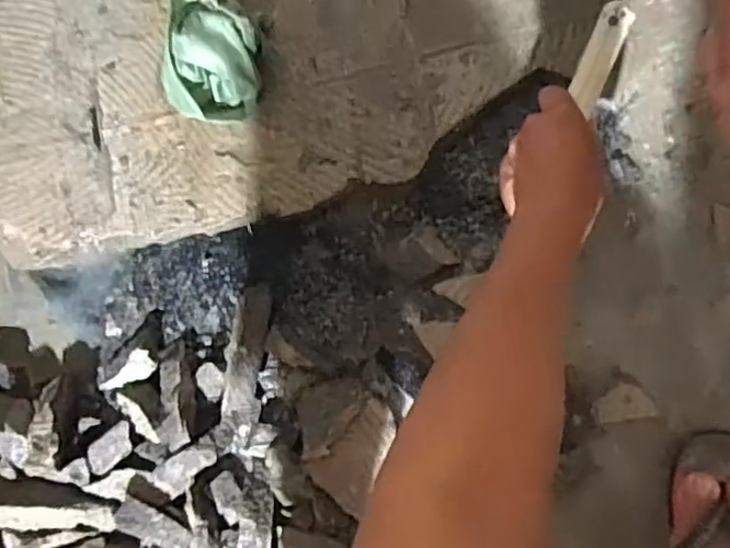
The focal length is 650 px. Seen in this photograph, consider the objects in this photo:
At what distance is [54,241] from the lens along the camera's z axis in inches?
25.91

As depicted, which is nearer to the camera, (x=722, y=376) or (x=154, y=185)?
(x=722, y=376)

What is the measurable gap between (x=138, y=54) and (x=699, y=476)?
642mm

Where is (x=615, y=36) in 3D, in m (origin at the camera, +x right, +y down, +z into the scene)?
(0.199, -0.189, 0.503)

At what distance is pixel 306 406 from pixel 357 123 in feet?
0.879

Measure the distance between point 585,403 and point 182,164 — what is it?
0.438 m

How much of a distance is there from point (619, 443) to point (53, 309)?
56.9 centimetres

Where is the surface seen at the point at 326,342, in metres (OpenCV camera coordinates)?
(-0.037, 0.066, 0.637)

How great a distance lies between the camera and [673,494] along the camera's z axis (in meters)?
0.565

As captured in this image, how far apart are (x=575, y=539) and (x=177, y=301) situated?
44.0 cm

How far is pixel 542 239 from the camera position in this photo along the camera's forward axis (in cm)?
39.8

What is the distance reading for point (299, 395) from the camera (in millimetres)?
628

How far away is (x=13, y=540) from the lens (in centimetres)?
66.6

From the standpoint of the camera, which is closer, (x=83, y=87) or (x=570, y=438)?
(x=570, y=438)

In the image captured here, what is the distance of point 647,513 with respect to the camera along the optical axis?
593mm

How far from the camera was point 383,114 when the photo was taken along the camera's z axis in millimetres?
600

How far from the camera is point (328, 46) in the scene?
2.002 ft

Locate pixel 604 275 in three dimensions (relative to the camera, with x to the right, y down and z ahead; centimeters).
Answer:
(21.9, 0.1, 59.0)

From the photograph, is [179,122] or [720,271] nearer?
[720,271]

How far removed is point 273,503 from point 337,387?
126mm

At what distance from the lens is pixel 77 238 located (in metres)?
0.657
